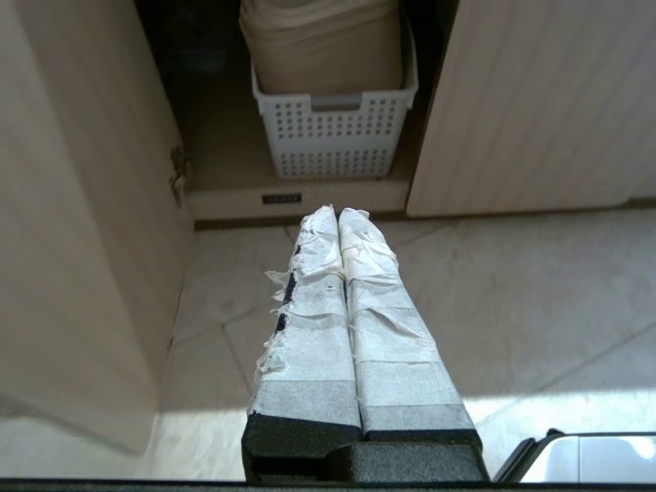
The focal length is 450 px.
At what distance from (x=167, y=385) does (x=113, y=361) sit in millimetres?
221

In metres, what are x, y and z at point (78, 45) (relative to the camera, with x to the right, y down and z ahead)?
(-0.254, -0.204, 0.434)

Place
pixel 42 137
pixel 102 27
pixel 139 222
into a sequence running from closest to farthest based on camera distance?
pixel 42 137 < pixel 102 27 < pixel 139 222

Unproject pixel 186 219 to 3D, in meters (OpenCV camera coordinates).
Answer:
(-0.249, -0.047, 0.761)

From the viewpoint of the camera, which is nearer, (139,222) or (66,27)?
(66,27)

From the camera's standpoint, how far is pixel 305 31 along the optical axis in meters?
0.610

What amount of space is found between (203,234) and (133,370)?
1.162ft

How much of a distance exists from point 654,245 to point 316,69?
0.705 meters

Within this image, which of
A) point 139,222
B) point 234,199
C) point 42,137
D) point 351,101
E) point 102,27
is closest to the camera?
point 42,137

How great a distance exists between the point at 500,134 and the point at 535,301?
0.305m

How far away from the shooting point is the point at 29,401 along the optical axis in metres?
0.366

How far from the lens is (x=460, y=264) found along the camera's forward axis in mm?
839

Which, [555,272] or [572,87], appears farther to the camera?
[555,272]

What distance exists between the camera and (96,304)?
0.470 meters

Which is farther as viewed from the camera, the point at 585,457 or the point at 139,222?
the point at 139,222

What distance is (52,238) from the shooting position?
0.396 m

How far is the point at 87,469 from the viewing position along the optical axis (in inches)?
24.83

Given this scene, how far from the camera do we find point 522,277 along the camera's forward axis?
0.823 metres

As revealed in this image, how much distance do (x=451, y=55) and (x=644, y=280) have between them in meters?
0.570

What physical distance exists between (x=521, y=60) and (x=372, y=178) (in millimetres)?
344

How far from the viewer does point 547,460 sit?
0.429 metres

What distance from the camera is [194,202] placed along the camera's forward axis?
0.792 metres

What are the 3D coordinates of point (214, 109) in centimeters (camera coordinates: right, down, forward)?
(-25.2, -29.9, 96.0)
